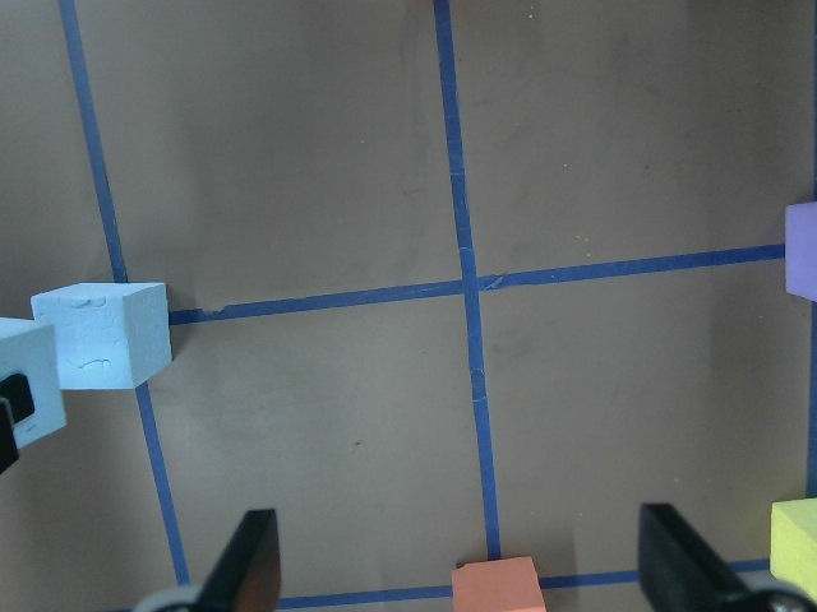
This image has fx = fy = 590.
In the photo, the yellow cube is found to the right of the gripper.
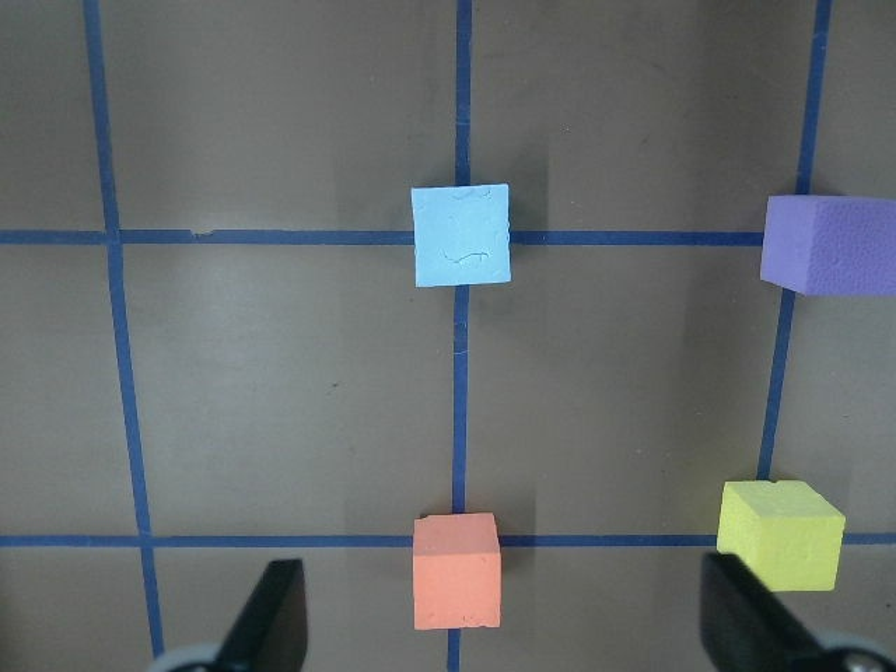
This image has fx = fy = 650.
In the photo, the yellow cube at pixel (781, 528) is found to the right of the gripper.
